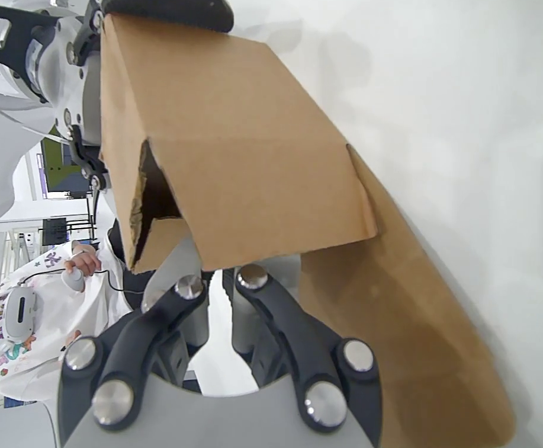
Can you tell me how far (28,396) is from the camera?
66.8 centimetres

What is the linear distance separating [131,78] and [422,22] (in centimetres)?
9.1

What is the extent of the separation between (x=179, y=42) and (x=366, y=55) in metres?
0.071

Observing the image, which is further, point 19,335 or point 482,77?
point 19,335

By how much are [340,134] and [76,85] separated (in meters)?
0.146

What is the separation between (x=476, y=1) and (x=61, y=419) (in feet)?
0.469

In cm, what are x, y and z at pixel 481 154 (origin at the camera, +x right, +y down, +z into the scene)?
(5.6, -1.9, 7.8)

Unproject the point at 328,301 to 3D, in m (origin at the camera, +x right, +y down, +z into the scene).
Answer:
(0.025, 0.034, 0.131)

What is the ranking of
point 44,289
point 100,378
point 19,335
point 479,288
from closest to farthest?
point 100,378
point 479,288
point 19,335
point 44,289

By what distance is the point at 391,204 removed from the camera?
0.323ft

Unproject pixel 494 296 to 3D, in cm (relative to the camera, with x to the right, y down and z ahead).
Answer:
(6.0, 1.9, 8.1)

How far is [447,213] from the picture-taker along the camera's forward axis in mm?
87

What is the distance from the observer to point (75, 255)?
0.784 metres

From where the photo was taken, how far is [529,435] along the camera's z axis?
77 millimetres

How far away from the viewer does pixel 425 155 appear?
0.090 m

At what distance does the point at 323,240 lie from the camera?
9.2cm

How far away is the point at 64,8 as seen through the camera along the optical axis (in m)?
0.166

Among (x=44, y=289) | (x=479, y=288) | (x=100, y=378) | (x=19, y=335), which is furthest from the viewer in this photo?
(x=44, y=289)

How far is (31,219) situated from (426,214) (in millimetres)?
5575

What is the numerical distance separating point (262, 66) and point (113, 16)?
0.206 ft

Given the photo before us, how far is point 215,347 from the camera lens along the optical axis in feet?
0.887

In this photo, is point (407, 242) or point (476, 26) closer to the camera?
point (476, 26)

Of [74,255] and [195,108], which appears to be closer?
[195,108]
